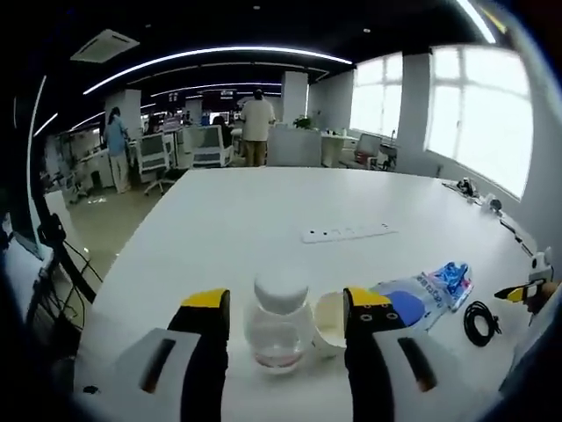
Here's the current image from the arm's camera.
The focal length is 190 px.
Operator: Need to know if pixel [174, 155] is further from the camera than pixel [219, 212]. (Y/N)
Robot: Y
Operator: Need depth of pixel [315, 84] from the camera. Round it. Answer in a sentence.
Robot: Pixel [315, 84] lies at roughly 5.7 m from the camera.
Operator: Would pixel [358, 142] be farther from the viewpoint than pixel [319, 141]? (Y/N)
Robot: Y
